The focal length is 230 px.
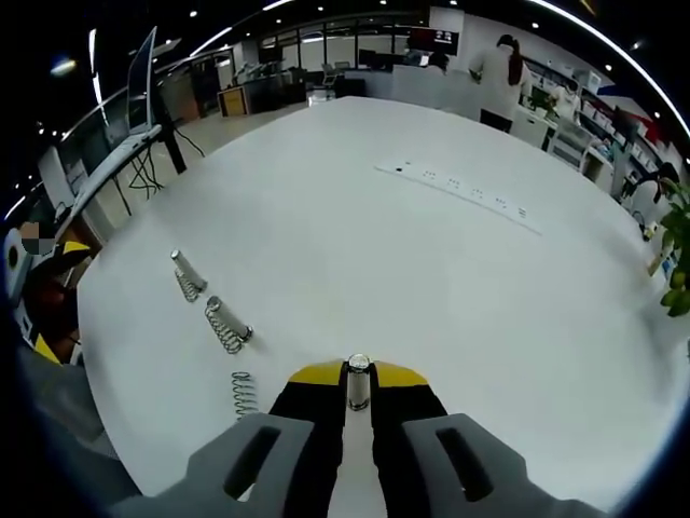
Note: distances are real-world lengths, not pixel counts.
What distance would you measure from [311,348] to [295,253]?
0.108 metres

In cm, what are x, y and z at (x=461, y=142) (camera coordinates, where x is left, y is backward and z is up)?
(-27.0, -46.5, 30.1)

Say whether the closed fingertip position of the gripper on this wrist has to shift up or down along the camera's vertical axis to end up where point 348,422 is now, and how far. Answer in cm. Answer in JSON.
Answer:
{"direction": "down", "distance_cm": 5.5}

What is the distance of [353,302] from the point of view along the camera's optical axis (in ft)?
0.670

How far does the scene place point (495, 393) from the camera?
0.143 meters

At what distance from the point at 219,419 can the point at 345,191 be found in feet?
1.020

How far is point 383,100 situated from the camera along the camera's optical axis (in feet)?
2.495

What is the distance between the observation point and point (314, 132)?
0.494 meters

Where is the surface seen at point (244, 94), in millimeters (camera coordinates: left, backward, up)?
(2236, -3321, 3468)

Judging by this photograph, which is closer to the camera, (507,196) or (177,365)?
(177,365)

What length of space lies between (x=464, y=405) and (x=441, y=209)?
23.9 centimetres

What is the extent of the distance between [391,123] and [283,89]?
16.079 ft

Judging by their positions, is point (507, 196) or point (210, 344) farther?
point (507, 196)

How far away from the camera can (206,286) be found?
8.48 inches

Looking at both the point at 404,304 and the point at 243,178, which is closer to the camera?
the point at 404,304

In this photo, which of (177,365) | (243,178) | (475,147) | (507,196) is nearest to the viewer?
(177,365)

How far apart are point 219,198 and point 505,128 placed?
2.572 meters

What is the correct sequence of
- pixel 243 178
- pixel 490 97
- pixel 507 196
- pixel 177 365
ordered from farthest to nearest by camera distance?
pixel 490 97
pixel 243 178
pixel 507 196
pixel 177 365

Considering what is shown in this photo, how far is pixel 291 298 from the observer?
20.8cm

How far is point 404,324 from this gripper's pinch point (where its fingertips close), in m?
0.077

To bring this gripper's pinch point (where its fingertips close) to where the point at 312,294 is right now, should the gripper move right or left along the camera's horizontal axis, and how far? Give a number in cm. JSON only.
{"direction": "left", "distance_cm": 4.3}

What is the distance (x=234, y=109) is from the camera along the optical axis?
3.700 metres

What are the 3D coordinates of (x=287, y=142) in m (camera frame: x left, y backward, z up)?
(0.151, -0.454, 0.276)

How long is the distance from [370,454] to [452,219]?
0.275 m

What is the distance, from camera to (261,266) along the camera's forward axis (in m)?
0.232

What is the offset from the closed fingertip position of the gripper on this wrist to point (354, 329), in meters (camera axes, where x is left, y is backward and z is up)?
(0.003, -0.063, 0.006)

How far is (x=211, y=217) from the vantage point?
0.293m
